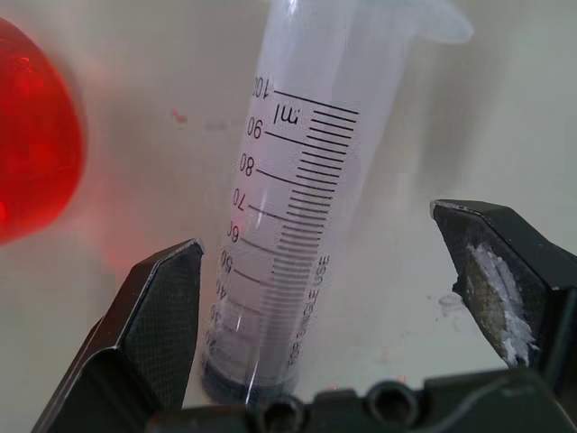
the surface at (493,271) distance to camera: 72 mm.
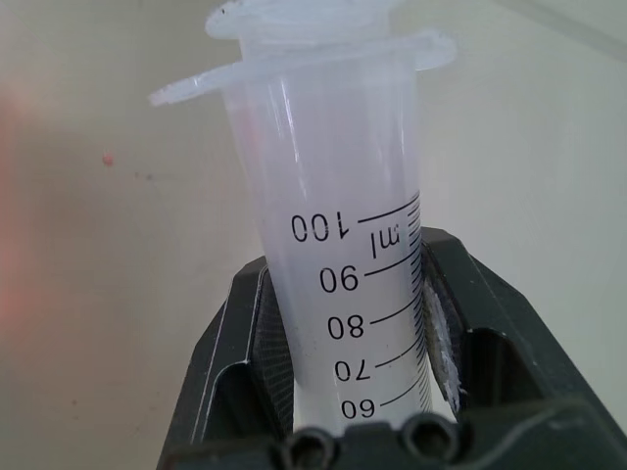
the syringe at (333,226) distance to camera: 69 mm.
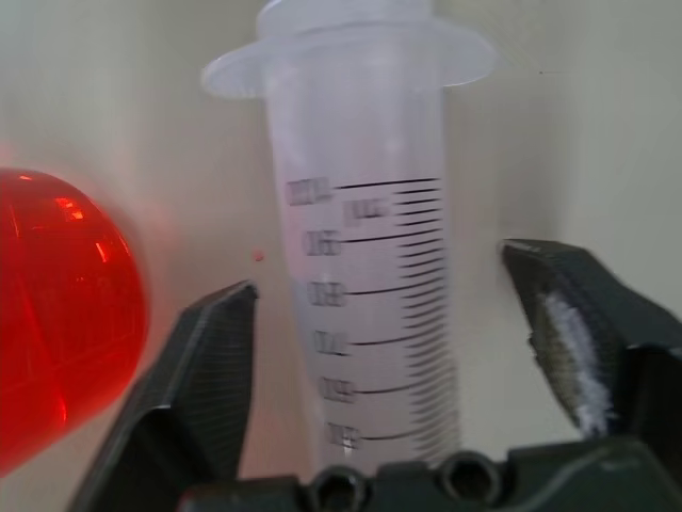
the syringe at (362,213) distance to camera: 75 mm.
